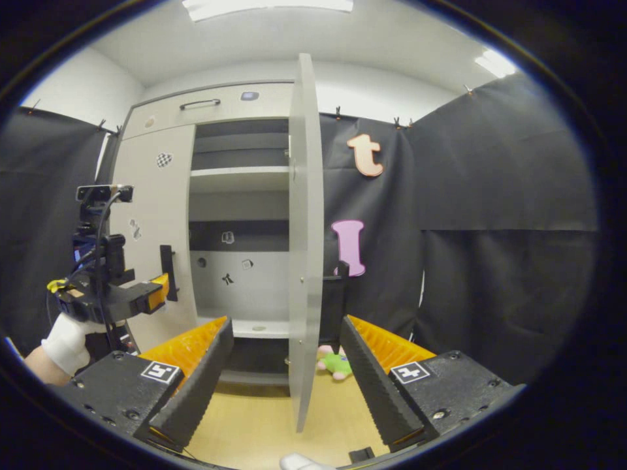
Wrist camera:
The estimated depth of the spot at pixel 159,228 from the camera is 15.2 in.
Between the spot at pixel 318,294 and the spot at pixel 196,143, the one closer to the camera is the spot at pixel 318,294.
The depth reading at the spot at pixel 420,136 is 41.9 in.
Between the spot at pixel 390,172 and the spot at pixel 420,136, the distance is 15.0 in.
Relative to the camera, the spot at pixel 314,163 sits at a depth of 7.6 in.
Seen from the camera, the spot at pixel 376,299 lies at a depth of 43.3 in.
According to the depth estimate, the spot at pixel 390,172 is 43.8 in from the camera.
